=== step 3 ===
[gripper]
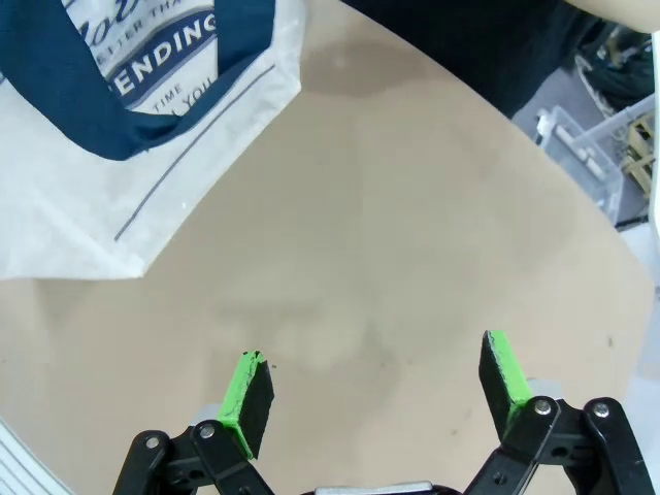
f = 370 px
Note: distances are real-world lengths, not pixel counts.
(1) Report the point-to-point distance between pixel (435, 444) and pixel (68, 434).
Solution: approx. 330 millimetres
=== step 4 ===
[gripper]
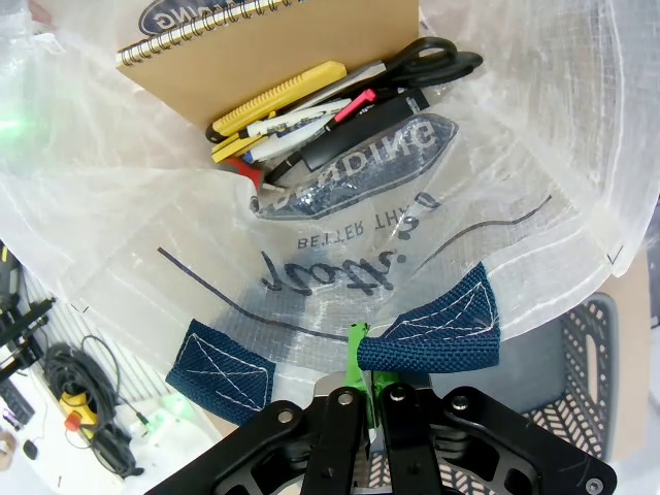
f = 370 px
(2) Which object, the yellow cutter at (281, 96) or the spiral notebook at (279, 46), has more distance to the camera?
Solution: the yellow cutter
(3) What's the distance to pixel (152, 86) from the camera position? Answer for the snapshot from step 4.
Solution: approx. 238 millimetres
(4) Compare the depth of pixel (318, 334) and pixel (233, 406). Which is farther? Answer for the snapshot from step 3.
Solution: pixel (318, 334)
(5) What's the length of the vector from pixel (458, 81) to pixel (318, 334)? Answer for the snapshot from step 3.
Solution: approx. 333 millimetres
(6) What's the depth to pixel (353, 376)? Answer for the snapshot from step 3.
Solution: approx. 301 millimetres
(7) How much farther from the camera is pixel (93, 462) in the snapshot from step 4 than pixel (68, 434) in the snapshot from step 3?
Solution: 520 millimetres
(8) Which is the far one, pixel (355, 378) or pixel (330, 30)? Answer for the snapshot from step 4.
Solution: pixel (330, 30)
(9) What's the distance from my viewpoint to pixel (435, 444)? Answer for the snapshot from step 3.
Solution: approx. 301 millimetres
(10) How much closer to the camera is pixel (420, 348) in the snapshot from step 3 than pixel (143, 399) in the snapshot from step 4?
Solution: 377 millimetres
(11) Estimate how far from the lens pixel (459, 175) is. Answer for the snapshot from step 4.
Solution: approx. 183 millimetres
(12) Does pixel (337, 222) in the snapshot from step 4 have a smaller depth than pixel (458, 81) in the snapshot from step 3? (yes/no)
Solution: yes
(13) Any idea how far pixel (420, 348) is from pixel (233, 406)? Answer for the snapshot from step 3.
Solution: approx. 246 millimetres
